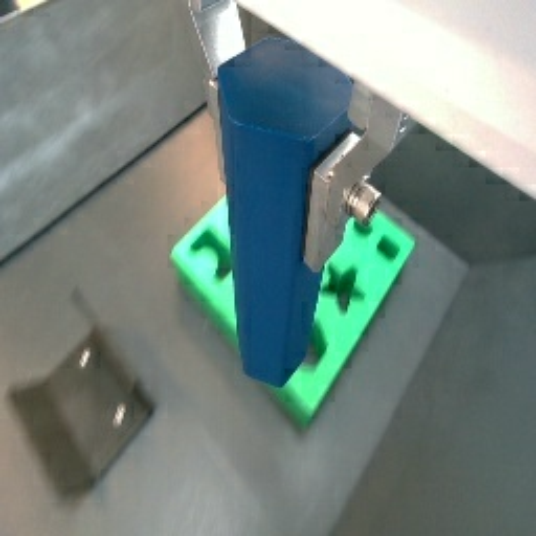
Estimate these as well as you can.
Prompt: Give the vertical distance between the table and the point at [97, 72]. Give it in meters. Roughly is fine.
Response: Its height is 0.08m.

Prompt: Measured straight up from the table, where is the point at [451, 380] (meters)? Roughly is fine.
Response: It's 0.04m up.

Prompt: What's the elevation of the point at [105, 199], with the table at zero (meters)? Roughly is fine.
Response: Its height is 0.00m.

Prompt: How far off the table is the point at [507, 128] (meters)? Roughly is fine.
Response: Its height is 0.36m.

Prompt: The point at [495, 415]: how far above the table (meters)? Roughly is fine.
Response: Its height is 0.08m.

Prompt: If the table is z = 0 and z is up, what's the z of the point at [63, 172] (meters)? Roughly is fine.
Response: Its height is 0.03m.

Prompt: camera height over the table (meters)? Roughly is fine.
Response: The camera is at 0.39m.

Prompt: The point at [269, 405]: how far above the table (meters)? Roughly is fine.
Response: Its height is 0.00m.

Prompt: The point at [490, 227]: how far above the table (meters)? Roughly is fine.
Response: Its height is 0.06m.

